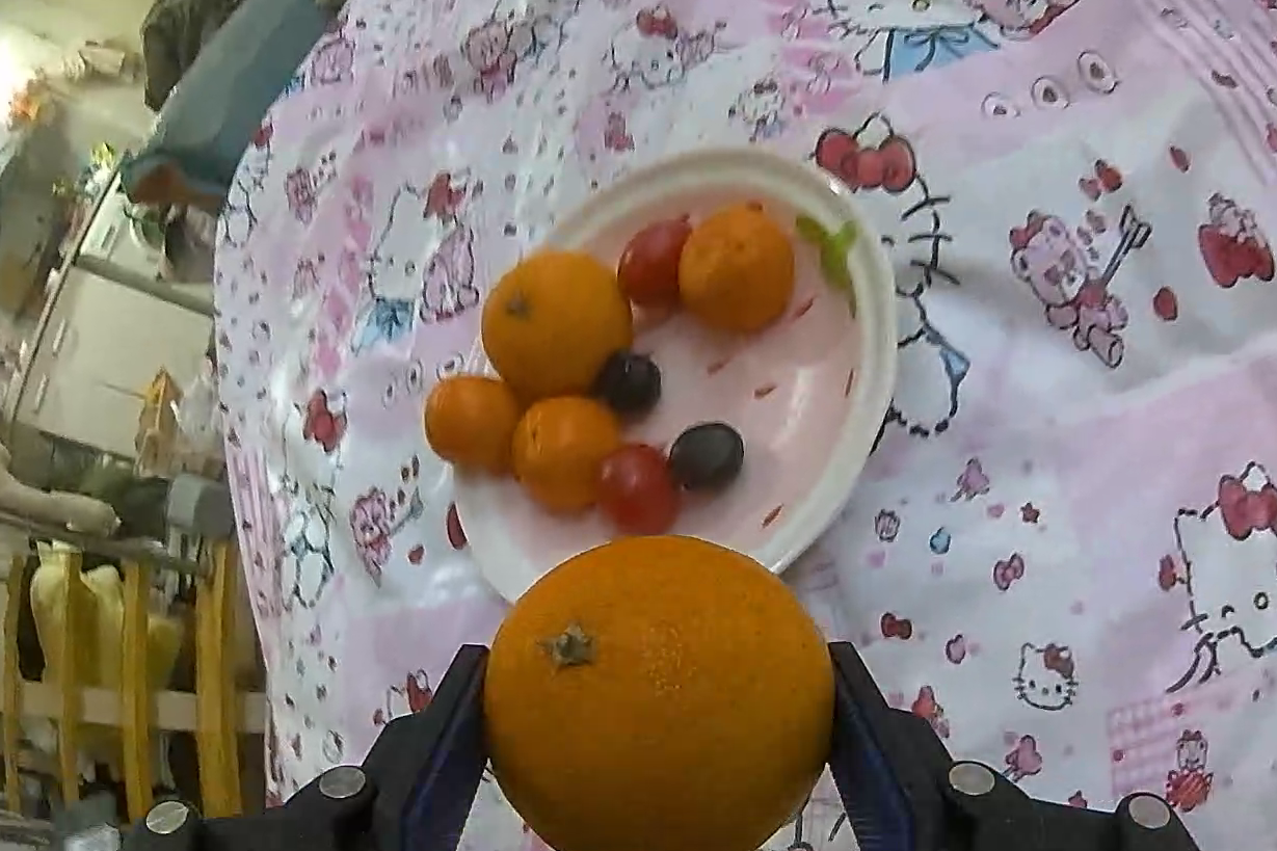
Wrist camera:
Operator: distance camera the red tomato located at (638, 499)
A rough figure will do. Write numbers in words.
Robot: Twenty-two centimetres.
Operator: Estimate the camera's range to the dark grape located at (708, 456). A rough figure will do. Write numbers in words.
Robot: Twenty-two centimetres.
